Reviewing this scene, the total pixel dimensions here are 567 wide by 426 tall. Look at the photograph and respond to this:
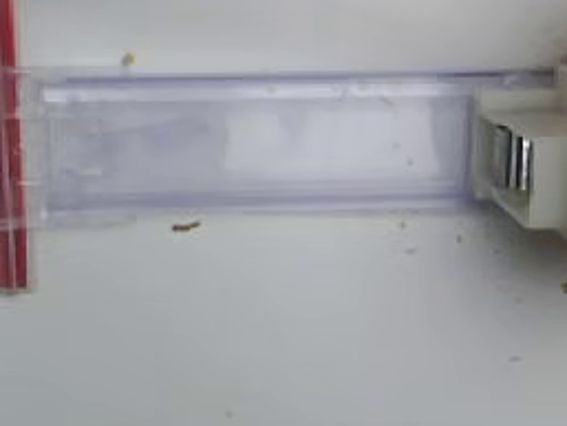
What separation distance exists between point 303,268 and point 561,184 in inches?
2.97

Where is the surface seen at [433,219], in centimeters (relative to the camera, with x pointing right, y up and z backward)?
(3.8, -0.2, -27.5)

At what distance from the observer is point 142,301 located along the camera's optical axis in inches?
10.84

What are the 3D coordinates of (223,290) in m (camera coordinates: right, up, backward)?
(-0.015, -0.020, -0.276)

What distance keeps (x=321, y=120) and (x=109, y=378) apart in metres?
0.09

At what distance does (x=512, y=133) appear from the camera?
0.24 m

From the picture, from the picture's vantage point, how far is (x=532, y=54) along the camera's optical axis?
0.865 feet

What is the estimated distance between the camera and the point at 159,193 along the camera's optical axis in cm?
26.6

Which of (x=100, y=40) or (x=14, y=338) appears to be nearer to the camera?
(x=100, y=40)

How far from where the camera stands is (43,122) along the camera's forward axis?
0.26 meters

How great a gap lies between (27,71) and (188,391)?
93mm

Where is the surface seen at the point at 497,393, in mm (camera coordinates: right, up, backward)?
(57, -48, -292)

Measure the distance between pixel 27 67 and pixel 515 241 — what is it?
0.424 feet

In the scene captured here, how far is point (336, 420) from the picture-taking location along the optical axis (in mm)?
290

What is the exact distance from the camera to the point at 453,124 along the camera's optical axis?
0.27 m

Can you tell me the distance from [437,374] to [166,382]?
0.07m

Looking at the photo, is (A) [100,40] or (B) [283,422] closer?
(A) [100,40]

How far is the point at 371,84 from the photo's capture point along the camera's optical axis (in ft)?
0.86

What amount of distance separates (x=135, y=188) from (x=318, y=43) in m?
0.06

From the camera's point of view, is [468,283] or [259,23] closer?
[259,23]

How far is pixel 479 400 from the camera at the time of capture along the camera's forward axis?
0.29 meters
